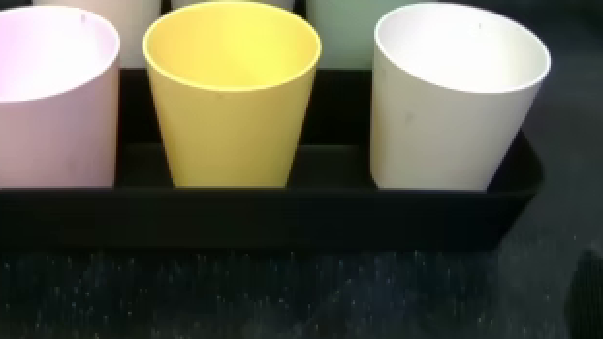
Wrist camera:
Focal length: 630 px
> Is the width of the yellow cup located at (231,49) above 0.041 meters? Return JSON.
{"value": true}
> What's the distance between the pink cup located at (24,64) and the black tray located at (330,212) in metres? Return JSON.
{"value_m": 0.158}
